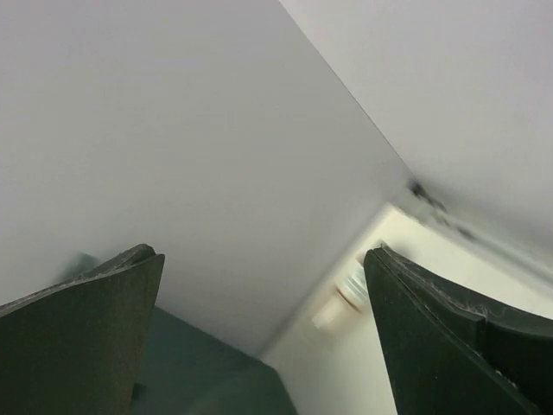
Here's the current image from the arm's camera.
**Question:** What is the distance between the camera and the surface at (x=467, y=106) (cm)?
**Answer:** About 32.8 cm from the camera.

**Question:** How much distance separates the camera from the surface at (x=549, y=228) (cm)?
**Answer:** About 41.0 cm.

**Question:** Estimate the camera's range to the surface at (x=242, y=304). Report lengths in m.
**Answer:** I'd estimate 0.562 m.

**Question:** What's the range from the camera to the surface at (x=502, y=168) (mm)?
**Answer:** Around 374 mm.

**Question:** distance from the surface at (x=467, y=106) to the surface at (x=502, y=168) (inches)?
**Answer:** About 3.5 in.

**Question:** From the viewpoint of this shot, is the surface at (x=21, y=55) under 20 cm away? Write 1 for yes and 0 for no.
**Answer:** 0

